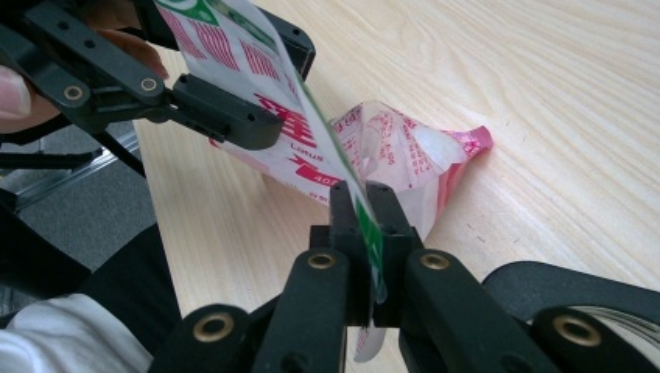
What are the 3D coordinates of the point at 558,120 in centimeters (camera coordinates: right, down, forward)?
(14.5, -4.2, 21.3)

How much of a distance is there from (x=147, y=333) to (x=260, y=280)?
119 millimetres

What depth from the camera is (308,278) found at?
0.066 metres

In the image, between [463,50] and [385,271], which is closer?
[385,271]

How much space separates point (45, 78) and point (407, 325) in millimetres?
134

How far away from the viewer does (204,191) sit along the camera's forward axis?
0.250m

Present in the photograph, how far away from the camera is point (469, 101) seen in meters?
0.234

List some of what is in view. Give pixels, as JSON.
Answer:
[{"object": "plastic packet", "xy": [389, 146]}]

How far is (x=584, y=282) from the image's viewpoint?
9.6 centimetres

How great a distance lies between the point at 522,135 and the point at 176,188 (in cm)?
24.5

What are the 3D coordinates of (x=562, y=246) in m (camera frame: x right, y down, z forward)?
(0.123, 0.032, 0.177)

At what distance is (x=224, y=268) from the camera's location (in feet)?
0.711

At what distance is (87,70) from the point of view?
0.117 meters

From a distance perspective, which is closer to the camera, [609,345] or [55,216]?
[609,345]

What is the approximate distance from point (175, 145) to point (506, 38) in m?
0.275

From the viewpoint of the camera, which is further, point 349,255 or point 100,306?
point 100,306

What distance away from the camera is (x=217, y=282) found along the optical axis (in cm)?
21.3

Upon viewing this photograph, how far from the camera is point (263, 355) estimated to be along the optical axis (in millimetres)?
48
